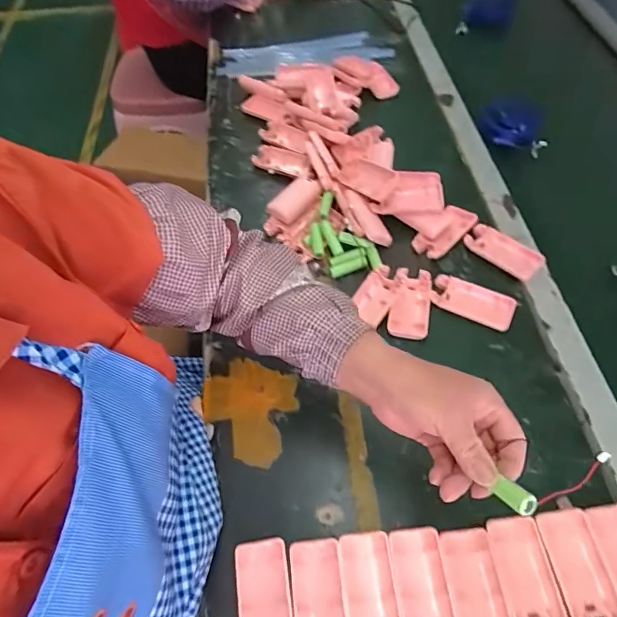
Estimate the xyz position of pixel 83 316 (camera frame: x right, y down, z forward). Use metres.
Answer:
(-0.120, 0.004, 0.235)

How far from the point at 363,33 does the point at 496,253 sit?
1.971 feet

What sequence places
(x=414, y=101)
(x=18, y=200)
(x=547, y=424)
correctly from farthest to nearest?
1. (x=414, y=101)
2. (x=547, y=424)
3. (x=18, y=200)

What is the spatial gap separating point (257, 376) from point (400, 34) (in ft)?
2.645

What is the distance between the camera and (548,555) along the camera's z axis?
0.390 m

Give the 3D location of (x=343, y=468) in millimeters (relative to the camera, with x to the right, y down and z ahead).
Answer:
(36, 166, 455)

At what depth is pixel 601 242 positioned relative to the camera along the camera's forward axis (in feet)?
2.675

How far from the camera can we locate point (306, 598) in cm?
38.5

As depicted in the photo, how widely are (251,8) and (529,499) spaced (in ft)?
3.552

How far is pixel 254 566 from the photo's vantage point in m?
0.401

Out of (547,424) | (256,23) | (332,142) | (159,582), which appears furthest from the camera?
(256,23)

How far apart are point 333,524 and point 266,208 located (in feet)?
1.332

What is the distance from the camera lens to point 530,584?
381 millimetres

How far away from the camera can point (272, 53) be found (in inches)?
34.15

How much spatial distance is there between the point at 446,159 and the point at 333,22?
49.6 centimetres

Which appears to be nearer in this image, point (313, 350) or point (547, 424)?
point (313, 350)

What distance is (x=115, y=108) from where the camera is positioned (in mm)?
1313

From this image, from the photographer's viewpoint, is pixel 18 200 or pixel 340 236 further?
pixel 340 236

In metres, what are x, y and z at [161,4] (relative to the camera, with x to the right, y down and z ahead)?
(-0.339, -0.700, 1.015)

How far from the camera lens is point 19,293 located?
0.208m

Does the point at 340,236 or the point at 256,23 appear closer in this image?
the point at 340,236

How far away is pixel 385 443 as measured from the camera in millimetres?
468

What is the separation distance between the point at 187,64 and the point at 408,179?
81.3cm
